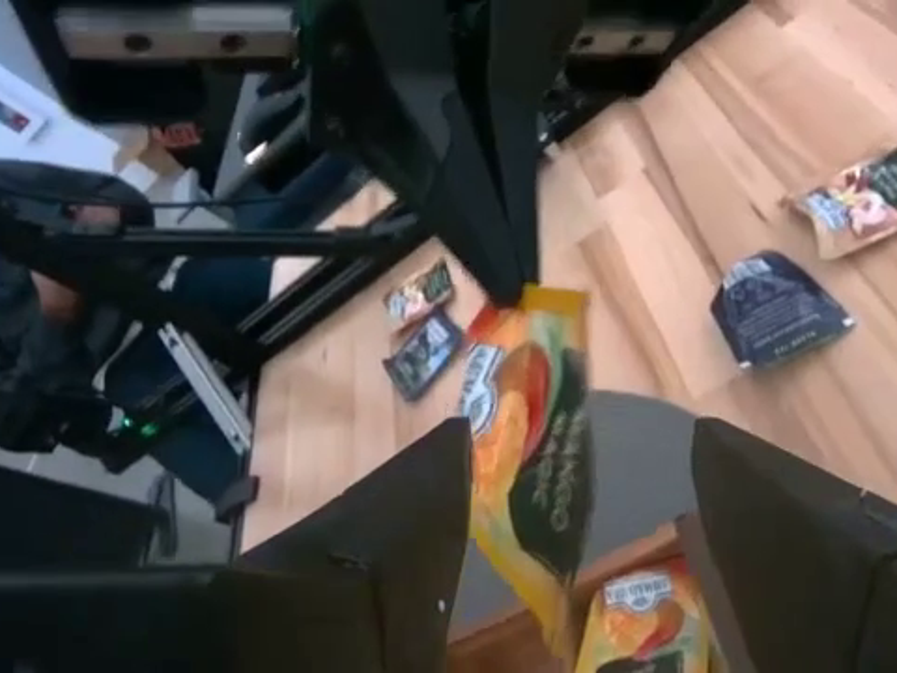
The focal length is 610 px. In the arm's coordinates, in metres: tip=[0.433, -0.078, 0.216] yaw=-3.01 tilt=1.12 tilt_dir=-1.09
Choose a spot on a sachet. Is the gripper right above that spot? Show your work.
Sachet: at (527, 421)
Where the gripper would land: (855, 648)
Offset right in the picture ~ -0.019 m
Offset up in the picture ~ 0.013 m
Picture right, in the arm's axes = (cos(yaw), sin(yaw)) = (cos(-3.01), sin(-3.01)) = (-0.991, -0.131)
Picture up, in the arm's axes = (-sin(yaw), cos(yaw)) = (0.131, -0.991)
Move = offset right * picture right + offset up * picture up = -0.019 * (-0.991, -0.131) + 0.013 * (0.131, -0.991) = (0.021, -0.010) m
Goal = tip + move = (0.433, -0.078) + (0.021, -0.010) = (0.454, -0.088) m
Distance to move = sqrt(0.021**2 + (-0.010)**2) = 0.023 m
Lined up (within 0.02 m)? 0.023 >= 0.02, so no
